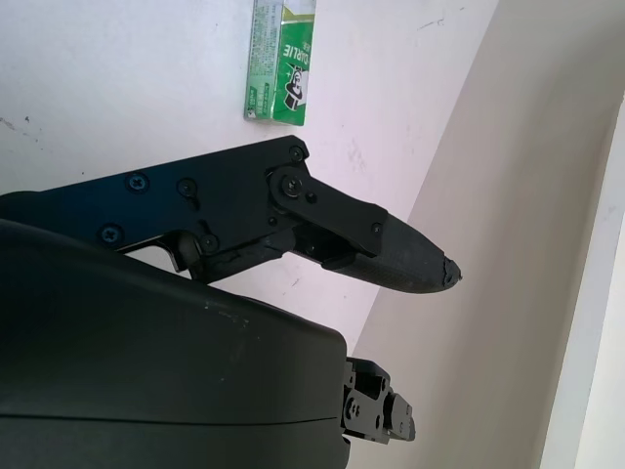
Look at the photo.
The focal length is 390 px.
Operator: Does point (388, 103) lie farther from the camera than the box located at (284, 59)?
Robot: yes
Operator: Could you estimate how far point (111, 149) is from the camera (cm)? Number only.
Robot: 20.4
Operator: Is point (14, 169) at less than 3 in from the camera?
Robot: no
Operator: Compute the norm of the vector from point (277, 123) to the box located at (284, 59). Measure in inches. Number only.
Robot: 2.1
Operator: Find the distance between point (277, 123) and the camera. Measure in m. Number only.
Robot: 0.306
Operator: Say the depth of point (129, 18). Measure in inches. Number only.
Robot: 7.7
